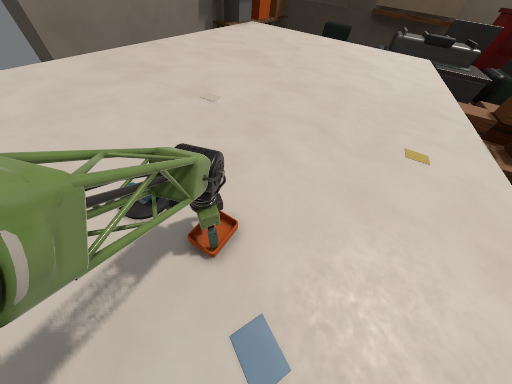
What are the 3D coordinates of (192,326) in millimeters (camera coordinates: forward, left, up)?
(433, 148, -312)

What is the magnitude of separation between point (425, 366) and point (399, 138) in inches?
43.00

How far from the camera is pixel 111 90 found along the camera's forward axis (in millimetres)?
1128

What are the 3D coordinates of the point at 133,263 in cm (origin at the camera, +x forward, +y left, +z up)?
(50.8, 33.4, -19.5)

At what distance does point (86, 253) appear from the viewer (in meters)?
0.13

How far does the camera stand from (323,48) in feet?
8.09

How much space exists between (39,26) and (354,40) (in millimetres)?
6908

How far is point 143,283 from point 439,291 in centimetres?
83.0

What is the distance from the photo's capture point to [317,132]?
1.06 metres

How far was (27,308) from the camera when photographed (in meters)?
0.10

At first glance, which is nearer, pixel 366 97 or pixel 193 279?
pixel 193 279

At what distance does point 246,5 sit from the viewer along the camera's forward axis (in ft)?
12.51

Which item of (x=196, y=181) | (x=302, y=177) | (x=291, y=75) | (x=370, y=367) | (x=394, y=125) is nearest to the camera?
(x=196, y=181)

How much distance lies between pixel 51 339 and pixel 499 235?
1396mm

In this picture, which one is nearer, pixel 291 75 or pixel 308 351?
pixel 308 351

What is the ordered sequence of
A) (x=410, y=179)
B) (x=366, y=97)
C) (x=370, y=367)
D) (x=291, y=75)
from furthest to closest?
(x=291, y=75)
(x=366, y=97)
(x=410, y=179)
(x=370, y=367)

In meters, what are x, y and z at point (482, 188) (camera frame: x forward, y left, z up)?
(0.879, -1.068, 0.017)

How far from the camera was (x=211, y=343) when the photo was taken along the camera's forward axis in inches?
16.41

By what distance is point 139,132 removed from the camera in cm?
88.8

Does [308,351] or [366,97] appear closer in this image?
[308,351]

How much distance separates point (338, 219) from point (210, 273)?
47.1 cm

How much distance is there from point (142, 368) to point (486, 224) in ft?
3.99

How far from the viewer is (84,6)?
2.04 m
